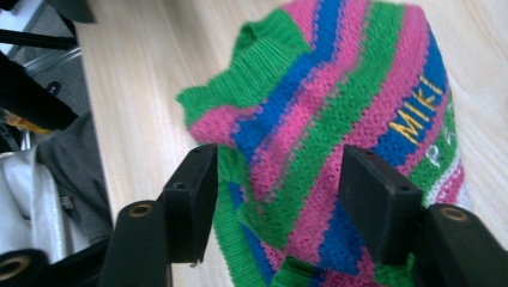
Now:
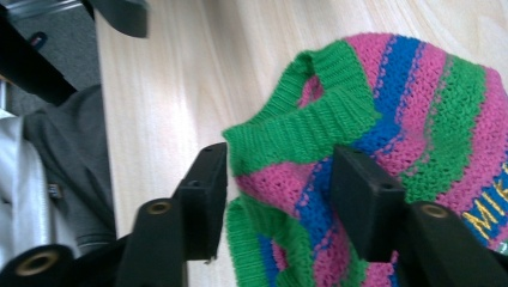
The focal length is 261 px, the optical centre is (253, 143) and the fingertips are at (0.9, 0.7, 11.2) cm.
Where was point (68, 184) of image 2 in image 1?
[79, 196]
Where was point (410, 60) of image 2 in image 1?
[336, 11]
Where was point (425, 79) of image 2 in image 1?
[352, 23]
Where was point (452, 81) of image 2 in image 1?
[373, 20]
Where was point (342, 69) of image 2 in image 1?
[280, 32]
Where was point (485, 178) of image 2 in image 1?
[404, 89]
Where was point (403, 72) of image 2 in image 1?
[332, 22]
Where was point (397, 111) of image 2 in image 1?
[332, 57]
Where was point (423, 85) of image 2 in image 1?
[350, 29]
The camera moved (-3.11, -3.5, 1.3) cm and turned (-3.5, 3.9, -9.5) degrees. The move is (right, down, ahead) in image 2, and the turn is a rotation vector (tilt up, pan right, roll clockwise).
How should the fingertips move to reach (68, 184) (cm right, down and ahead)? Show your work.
In image 1: (79, 196)
Lens distortion: small
Without the rotation = (79, 196) rotated by (3.5, -3.9, 9.5) degrees = (48, 150)
Parallax in y = 150 - 184 = -34 px
Pixels from centre = 150 - 143 = 7 px
Depth = (focal length · move down - pixels from centre · move ahead) / parallax = (261 · (-3.5) - 7 · 1.3) / (-34) = (-913.5 - 9.1) / (-34) = -922.6 / (-34) = 27.1 cm
Right of the camera ≈ -19.4 cm
Down from the camera ≈ 4.4 cm
From the fingertips = (right, down, depth) - fingertips = (-19.4, 4.4, 27.1) - (0.9, 0.7, 11.2) = (-20.3, 3.7, 15.9) cm
If I closed now, would that point be between the fingertips? no
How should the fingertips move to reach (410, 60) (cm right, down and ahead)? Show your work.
In image 1: (336, 11)
Lens distortion: small
Without the rotation = (336, 11) rotated by (3.5, -3.9, 9.5) degrees = (341, 8)
Parallax in x = 341 - 410 = -69 px
Pixels from centre = 341 - 253 = 88 px
Depth = (focal length · move right - pixels from centre · move ahead) / parallax = (261 · (-3.11) - 88 · 1.3) / (-69) = (-811.71 - 114.4) / (-69) = -926.11 / (-69) = 13.4 cm
Right of the camera = (x - centre x) · depth / focal length = (410 - 253) · 13.4 / 261 = 8.1 cm
Down from the camera = (y - centre y) · depth / focal length = (60 - 143) · 13.4 / 261 = -4.3 cm
From the fingertips = (right, down, depth) - fingertips = (8.1, -4.3, 13.4) - (0.9, 0.7, 11.2) = (7.2, -5.0, 2.2) cm
If I closed now, would that point be between the fingertips? no
